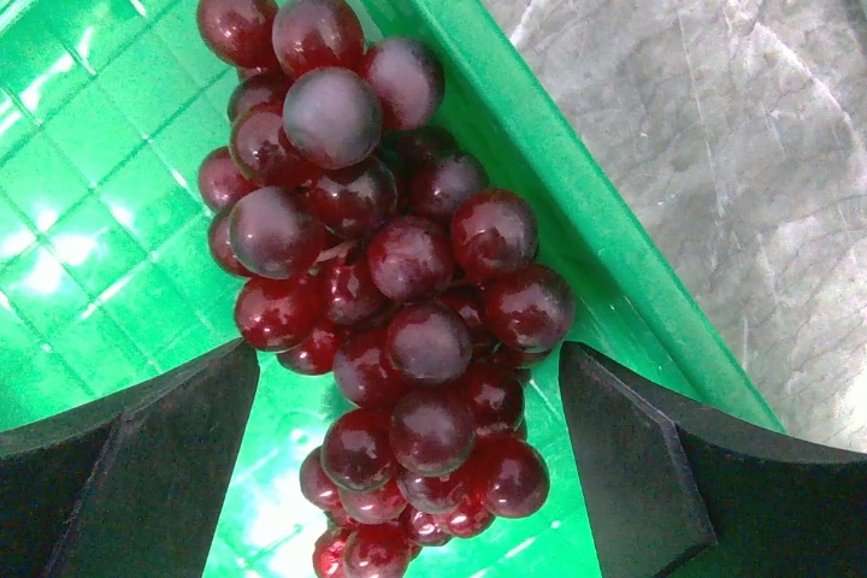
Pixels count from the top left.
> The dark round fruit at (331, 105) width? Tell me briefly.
About 0.020 m, judging by the image.
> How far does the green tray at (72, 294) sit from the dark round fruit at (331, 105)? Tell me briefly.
Just about 0.140 m.
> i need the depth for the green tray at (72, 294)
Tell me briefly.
0.184 m, roughly.
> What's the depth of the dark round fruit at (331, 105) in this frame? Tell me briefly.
Looks like 0.104 m.
